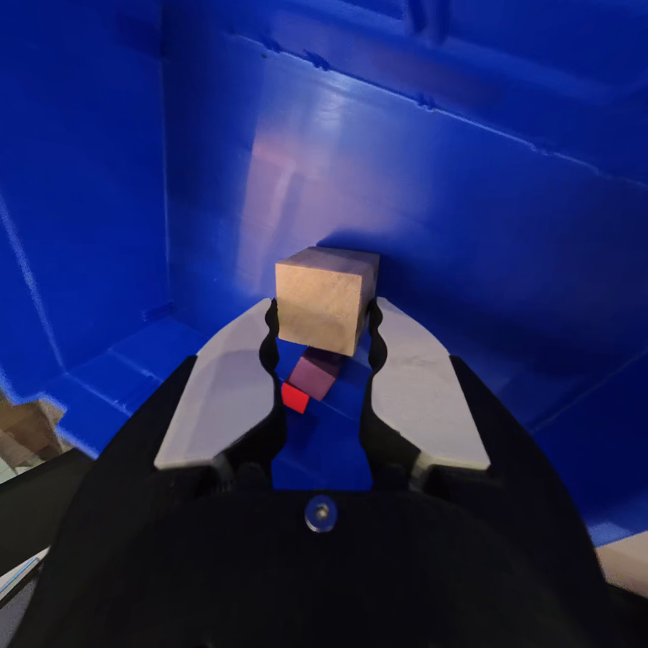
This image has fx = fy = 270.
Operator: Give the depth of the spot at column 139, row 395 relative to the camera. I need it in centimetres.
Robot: Around 17.5 centimetres.
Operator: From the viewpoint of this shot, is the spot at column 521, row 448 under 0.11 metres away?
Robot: yes
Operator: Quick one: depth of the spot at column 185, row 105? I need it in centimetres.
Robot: I'd say 14.4 centimetres.
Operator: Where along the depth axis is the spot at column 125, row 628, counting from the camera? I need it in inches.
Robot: It's about 1.5 inches away.
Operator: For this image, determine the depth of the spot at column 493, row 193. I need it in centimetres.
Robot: It's about 11.4 centimetres away.
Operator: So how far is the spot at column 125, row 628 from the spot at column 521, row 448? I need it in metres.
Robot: I get 0.079 metres.
